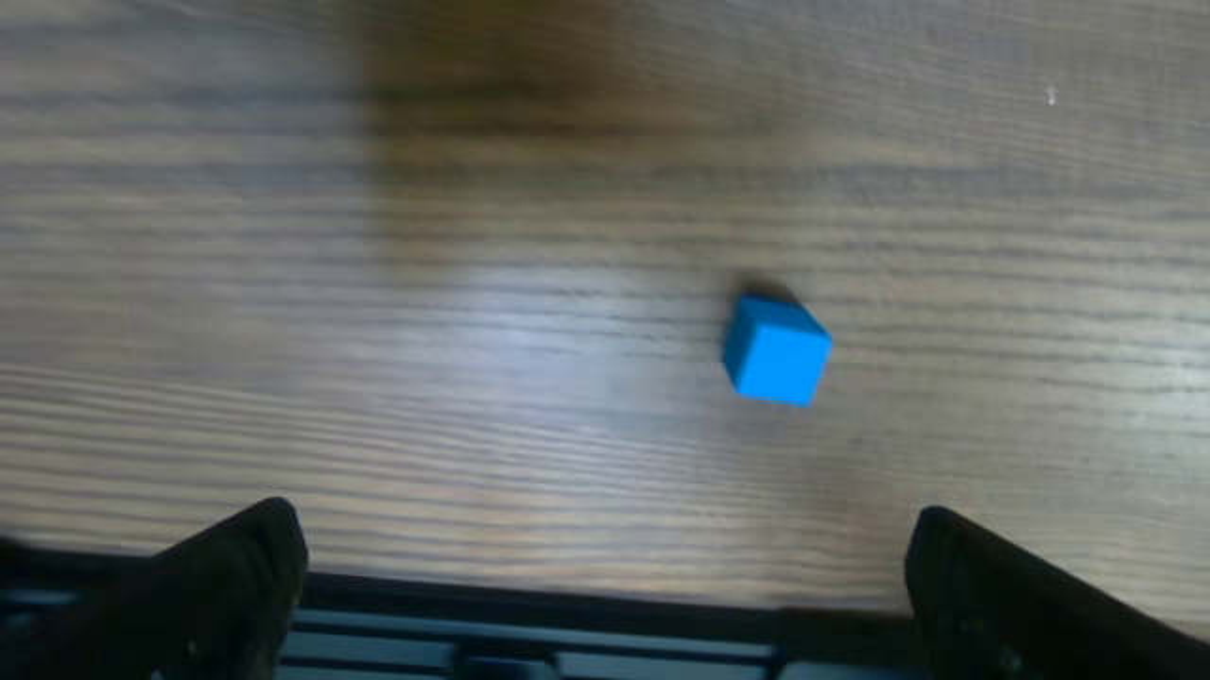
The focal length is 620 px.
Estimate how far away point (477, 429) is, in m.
0.232
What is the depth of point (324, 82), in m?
0.182
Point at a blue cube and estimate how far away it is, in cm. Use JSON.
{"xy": [779, 342], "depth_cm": 19.6}
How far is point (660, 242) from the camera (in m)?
0.207
